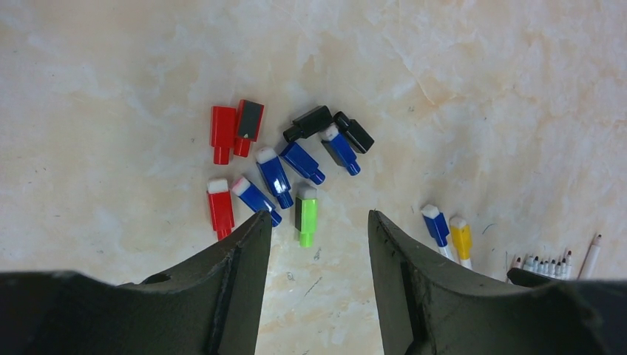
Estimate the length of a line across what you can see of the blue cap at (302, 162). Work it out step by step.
True size ≈ 3.4 cm
Endpoints: (286, 147), (322, 181)
Size in pixels = √((322 − 286)² + (181 − 147)²) = 50 px
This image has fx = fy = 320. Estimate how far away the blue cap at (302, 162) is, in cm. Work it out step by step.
Depth = focal length × true size ÷ size in pixels = 320 × 3.4 ÷ 50 = 21.8 cm
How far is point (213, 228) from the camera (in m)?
0.201
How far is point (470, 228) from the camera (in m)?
0.305
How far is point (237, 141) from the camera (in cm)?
19.1
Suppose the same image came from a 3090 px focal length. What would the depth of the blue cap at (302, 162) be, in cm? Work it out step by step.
Depth = focal length × true size ÷ size in pixels = 3090 × 3.4 ÷ 50 = 210.1 cm
